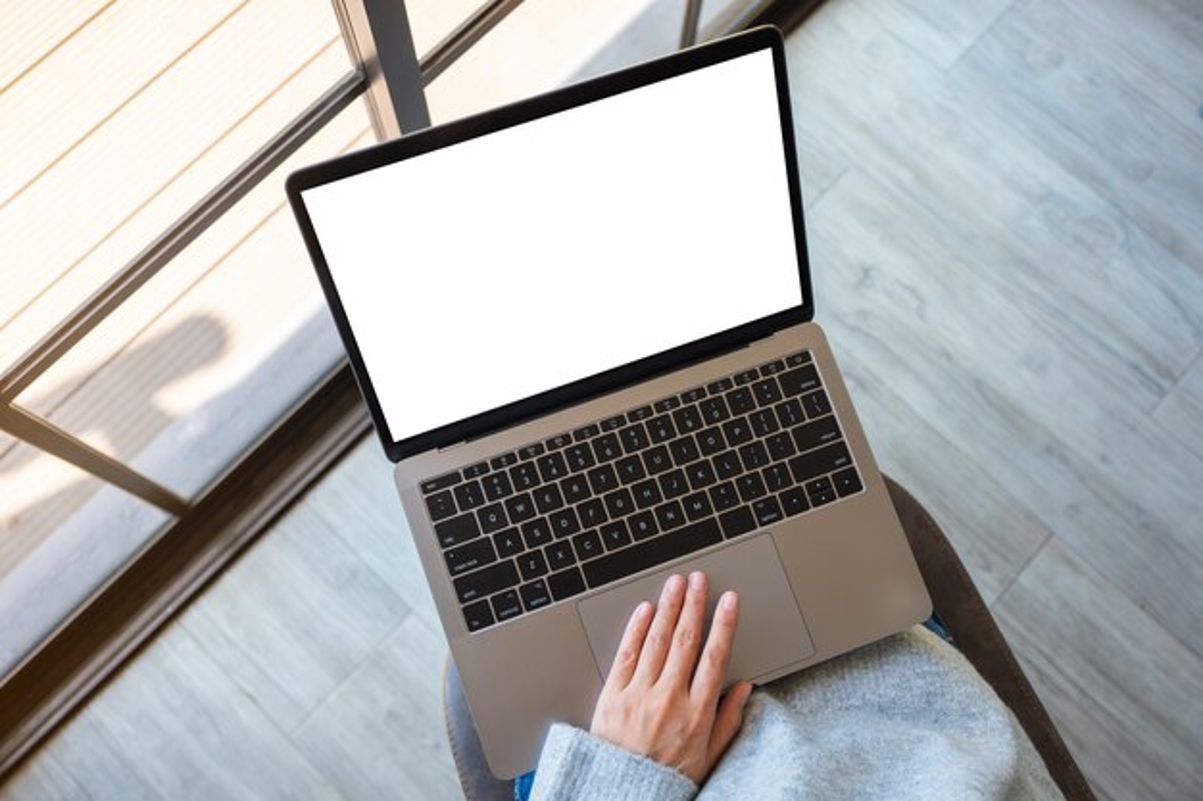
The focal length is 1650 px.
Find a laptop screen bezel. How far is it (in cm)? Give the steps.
Location: (514, 120)
Endpoints: (341, 335), (790, 131)
Span in pixels = sqrt((790 - 341)**2 + (335 - 131)**2) = 493 px
Physical span ~ 29.8 cm
Depth = focal length * physical span / span in pixels = 1650 * 29.8 / 493 = 99.7 cm
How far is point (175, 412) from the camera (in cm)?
145.7
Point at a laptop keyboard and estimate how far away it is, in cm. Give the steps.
Location: (640, 490)
Endpoints: (444, 556), (833, 421)
Span in pixels = sqrt((833 - 444)**2 + (556 - 421)**2) = 412 px
Physical span ~ 27.5 cm
Depth = focal length * physical span / span in pixels = 1650 * 27.5 / 412 = 110.1 cm
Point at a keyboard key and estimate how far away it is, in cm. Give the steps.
Location: (652, 552)
Endpoints: (587, 577), (717, 529)
Span in pixels = sqrt((717 - 587)**2 + (577 - 529)**2) = 139 px
Physical span ~ 9.3 cm
Depth = focal length * physical span / span in pixels = 1650 * 9.3 / 139 = 110.4 cm
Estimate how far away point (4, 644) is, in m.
1.457
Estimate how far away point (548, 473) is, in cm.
110.2
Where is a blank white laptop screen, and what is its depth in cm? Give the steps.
Location: (564, 242)
Endpoints: (348, 319), (783, 166)
Span in pixels = sqrt((783 - 348)**2 + (319 - 166)**2) = 461 px
Physical span ~ 29.4 cm
Depth = focal length * physical span / span in pixels = 1650 * 29.4 / 461 = 105.2 cm
